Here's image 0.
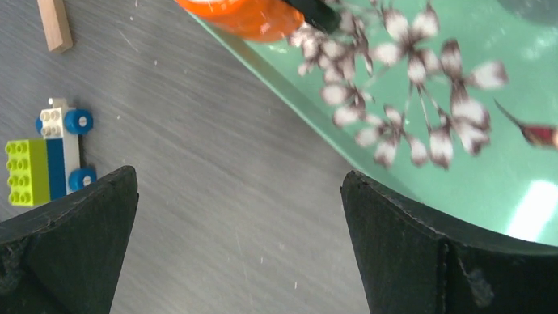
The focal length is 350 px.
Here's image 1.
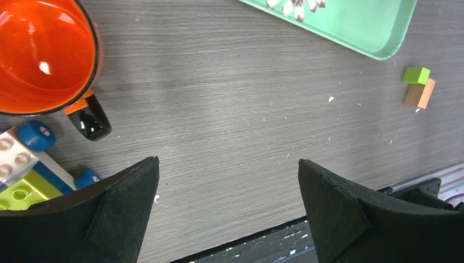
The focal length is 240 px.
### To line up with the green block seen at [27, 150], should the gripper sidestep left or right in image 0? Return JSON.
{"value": "left"}

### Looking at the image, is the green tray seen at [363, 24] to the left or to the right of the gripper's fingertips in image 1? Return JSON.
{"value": "right"}

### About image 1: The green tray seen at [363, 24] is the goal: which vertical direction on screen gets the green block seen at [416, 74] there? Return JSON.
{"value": "up"}

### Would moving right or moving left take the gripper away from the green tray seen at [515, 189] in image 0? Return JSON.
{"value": "left"}

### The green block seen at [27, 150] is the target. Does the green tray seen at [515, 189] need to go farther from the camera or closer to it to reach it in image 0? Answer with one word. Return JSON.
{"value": "farther"}

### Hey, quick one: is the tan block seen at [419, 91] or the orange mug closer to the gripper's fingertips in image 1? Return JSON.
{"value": "orange mug"}

